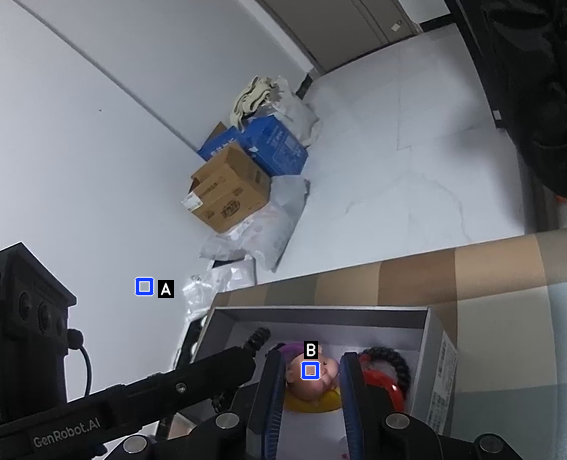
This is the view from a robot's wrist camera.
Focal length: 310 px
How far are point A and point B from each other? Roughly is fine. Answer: about 1042 mm
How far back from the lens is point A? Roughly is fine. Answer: about 1014 mm
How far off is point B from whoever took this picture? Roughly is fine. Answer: about 113 mm
